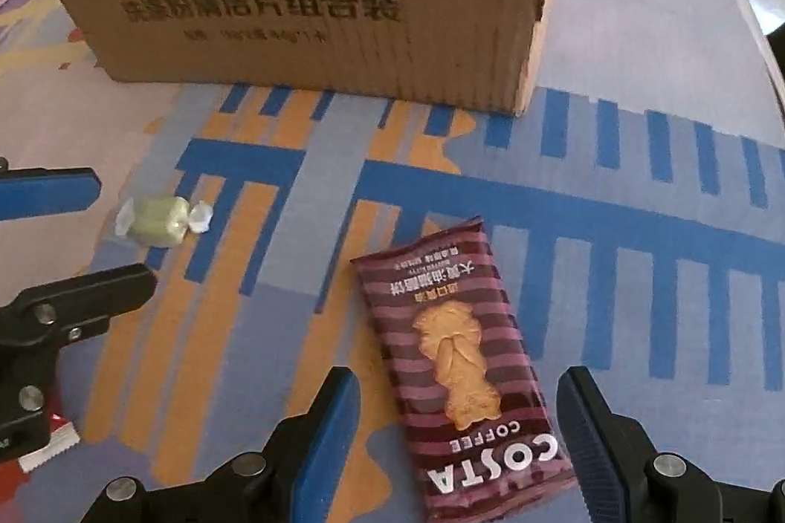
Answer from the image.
The maroon Costa biscuit packet located at (482, 443) has a width of 4.0cm.
